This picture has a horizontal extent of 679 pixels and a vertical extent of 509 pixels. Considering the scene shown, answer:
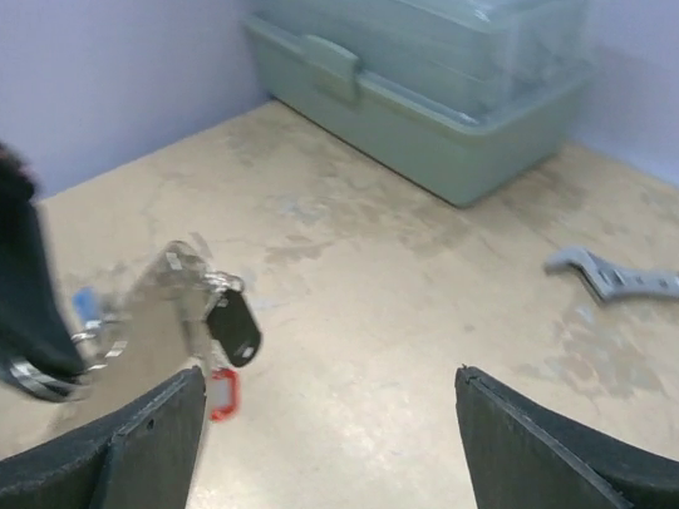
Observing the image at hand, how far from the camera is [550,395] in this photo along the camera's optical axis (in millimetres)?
432

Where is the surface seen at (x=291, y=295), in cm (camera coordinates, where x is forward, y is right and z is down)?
(52.4, -4.6, 3.9)

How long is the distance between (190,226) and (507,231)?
34.6 cm

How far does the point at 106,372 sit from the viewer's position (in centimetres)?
16.3

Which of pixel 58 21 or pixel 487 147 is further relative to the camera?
pixel 58 21

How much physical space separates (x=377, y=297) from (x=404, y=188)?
0.174 m

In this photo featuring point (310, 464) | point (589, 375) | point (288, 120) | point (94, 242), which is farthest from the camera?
point (288, 120)

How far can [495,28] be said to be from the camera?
18.66 inches

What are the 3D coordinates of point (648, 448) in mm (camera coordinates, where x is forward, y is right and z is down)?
(395, 228, 143)

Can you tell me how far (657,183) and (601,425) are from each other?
34.7 cm

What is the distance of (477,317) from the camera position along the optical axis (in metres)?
0.495

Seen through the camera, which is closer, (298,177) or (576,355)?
(576,355)

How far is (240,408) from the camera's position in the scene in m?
0.435

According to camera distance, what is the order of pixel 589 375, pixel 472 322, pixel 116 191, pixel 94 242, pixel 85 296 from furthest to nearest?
pixel 116 191, pixel 94 242, pixel 85 296, pixel 472 322, pixel 589 375

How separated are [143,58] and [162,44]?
3.0 cm

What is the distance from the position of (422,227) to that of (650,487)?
1.743 feet

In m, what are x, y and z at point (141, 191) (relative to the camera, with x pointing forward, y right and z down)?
(0.662, -0.241, -0.077)

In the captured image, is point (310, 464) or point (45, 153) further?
point (45, 153)

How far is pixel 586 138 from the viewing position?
0.701 meters

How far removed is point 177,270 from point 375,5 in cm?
45.7

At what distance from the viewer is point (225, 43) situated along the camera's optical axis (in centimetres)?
76.2

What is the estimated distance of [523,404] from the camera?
0.113 metres

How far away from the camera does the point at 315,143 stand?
72.4 cm
